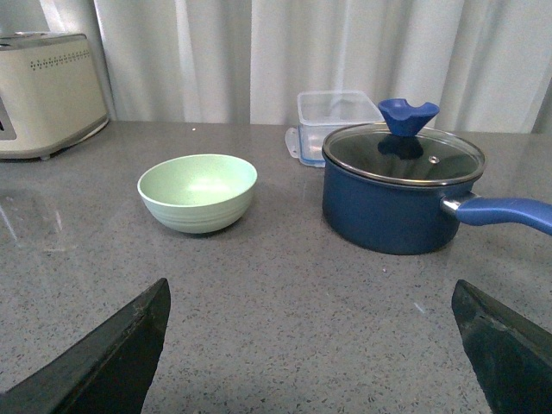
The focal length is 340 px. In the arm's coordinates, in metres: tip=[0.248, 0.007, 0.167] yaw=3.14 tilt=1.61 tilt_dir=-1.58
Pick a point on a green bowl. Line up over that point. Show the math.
Green bowl: at (196, 194)
Spot straight below the gripper: below the image
Offset right in the image ≈ -0.115 m
Offset up in the image ≈ 0.321 m
Image right, in the arm's axes = (cos(yaw), sin(yaw)) = (cos(3.14), sin(3.14)) = (-1.000, 0.002)
Image up, in the arm's axes = (-sin(yaw), cos(yaw)) = (-0.002, -1.000)
Move = offset right · image right + offset up · image up = -0.115 · (-1.000, 0.002) + 0.321 · (-0.002, -1.000) = (0.114, -0.321) m
Target = tip + move = (0.248, 0.007) + (0.114, -0.321) = (0.362, -0.314) m
Length of the move = √(0.114² + (-0.321)²) = 0.341 m
Lined up before moving (within 0.02 m)? 0.341 ≥ 0.02, so no
